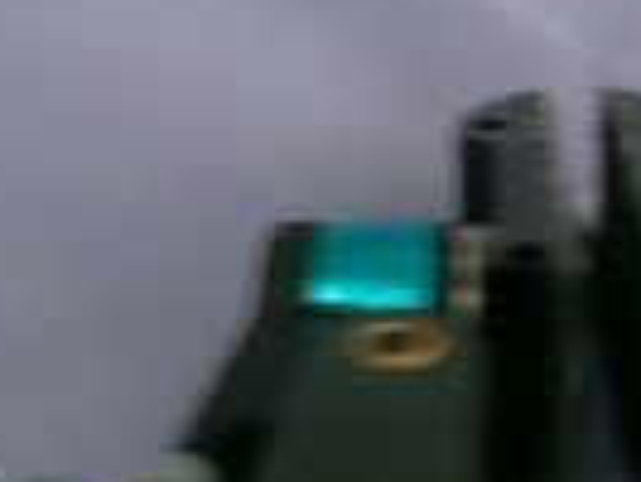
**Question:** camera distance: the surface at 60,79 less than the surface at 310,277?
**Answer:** no

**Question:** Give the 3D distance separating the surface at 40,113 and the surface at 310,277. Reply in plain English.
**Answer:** Taking depth into account, the surface at 40,113 and the surface at 310,277 are 55 mm apart.

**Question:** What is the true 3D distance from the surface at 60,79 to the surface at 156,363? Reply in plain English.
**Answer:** The straight-line distance between the surface at 60,79 and the surface at 156,363 is 36 mm.

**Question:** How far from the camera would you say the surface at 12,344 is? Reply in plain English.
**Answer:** In this image, the depth of the surface at 12,344 is roughly 121 mm.

